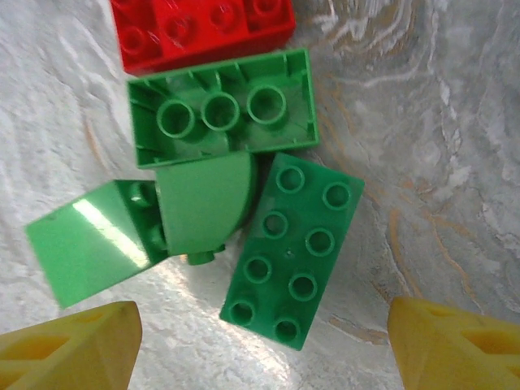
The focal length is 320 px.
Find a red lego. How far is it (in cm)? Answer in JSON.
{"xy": [163, 34], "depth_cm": 11.0}
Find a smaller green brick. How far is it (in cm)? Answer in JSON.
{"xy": [309, 199], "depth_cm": 10.7}
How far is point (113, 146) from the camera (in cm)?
13.6
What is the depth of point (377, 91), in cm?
12.2
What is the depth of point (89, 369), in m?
0.068
